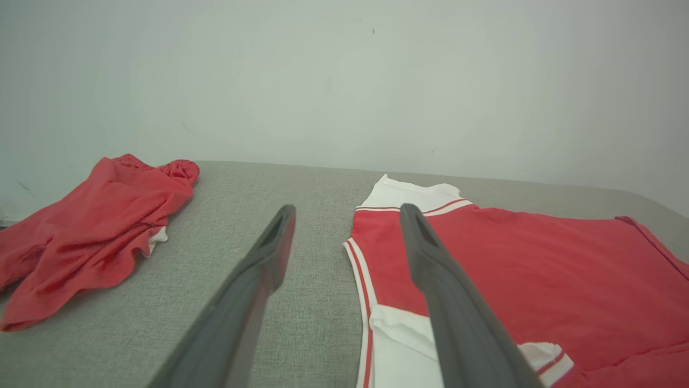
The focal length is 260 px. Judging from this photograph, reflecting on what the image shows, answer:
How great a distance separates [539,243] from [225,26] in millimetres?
649

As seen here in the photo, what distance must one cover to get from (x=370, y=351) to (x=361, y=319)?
26 mm

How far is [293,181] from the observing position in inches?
15.61

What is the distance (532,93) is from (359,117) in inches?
16.07

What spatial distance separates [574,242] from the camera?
31.7 cm

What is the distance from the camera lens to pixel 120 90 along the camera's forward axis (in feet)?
1.748

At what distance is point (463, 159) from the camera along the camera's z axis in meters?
0.655

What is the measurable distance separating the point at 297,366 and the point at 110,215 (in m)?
0.250

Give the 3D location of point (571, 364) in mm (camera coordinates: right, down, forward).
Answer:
(175, 123, 190)

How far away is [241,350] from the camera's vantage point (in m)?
0.062

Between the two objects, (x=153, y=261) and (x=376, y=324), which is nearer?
(x=376, y=324)

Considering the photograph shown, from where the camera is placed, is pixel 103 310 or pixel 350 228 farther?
pixel 350 228

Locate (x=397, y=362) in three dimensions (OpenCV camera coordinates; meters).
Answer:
(0.036, 0.110, 0.178)

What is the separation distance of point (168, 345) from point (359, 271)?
159 millimetres

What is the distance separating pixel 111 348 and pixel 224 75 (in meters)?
0.531

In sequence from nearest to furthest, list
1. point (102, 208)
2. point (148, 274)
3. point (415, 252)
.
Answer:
point (415, 252) < point (148, 274) < point (102, 208)

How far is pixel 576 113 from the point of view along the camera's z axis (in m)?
0.612

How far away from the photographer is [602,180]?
702 millimetres

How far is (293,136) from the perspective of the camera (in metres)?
0.604

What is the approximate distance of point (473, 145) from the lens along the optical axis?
0.639 meters

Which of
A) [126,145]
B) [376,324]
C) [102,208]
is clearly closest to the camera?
[376,324]

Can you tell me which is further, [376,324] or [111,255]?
[111,255]

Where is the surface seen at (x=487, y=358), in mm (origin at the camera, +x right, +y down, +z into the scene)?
(30, 32, 53)
